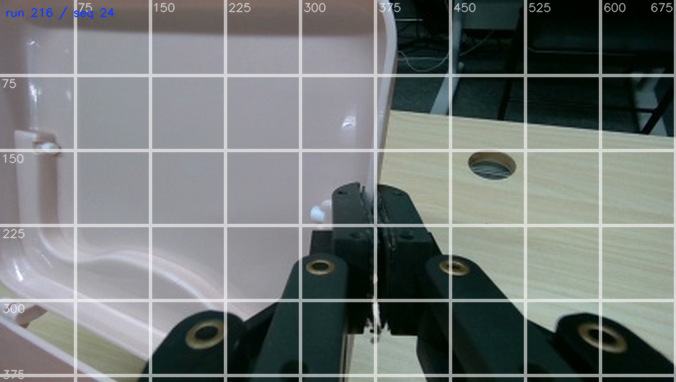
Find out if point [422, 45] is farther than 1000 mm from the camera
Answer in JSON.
{"value": true}

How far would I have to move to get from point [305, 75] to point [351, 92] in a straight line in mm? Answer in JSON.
{"value_mm": 26}

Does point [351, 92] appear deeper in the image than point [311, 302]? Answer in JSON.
{"value": true}

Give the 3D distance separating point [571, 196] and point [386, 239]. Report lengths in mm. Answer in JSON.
{"value_mm": 335}

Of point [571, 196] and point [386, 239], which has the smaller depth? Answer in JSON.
{"value": "point [386, 239]"}

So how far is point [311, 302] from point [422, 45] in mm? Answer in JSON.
{"value_mm": 2124}

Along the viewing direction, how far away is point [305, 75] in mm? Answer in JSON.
{"value_mm": 160}

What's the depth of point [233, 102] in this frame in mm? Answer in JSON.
{"value_mm": 173}

